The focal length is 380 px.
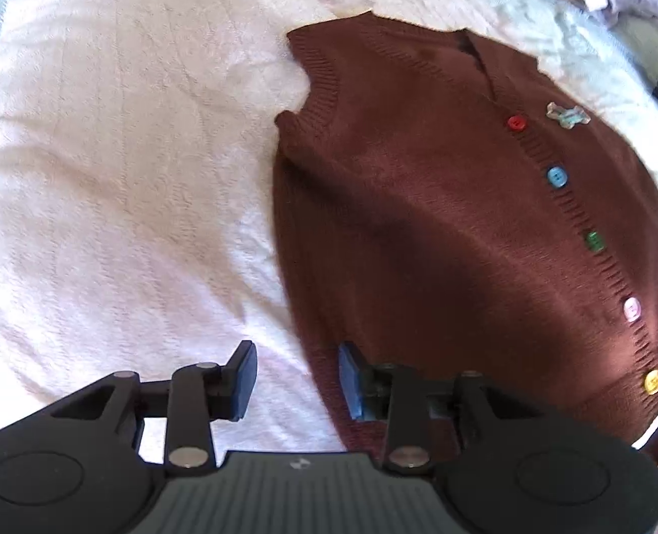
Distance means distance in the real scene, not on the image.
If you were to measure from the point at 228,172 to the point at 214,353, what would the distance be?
0.118 m

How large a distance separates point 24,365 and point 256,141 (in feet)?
0.682

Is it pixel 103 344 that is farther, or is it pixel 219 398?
pixel 103 344

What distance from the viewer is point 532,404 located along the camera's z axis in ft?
0.252

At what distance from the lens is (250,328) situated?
0.618ft

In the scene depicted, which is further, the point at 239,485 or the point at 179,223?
the point at 179,223

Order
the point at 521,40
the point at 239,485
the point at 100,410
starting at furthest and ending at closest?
the point at 521,40 → the point at 100,410 → the point at 239,485

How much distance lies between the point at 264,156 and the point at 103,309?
14.2cm

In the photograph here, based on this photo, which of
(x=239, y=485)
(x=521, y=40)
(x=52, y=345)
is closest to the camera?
(x=239, y=485)

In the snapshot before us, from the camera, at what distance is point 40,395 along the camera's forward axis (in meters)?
0.147

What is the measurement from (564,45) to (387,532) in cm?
70.9

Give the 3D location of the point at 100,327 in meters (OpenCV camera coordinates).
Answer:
(-0.121, 0.033, 0.171)

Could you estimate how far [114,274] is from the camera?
0.184 metres

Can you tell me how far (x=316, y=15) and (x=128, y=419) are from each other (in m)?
0.434

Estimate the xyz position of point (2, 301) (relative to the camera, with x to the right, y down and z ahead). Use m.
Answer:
(-0.192, 0.022, 0.159)

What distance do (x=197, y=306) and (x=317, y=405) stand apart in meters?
0.080

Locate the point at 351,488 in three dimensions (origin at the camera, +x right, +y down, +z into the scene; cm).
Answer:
(0.4, 3.6, 5.4)

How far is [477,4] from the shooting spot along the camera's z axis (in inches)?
18.37

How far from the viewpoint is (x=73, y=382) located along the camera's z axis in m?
0.156

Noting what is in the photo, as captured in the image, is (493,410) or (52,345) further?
(52,345)

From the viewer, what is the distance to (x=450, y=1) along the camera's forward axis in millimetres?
449

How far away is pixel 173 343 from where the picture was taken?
17.7cm

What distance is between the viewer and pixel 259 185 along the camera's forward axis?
23.0 cm
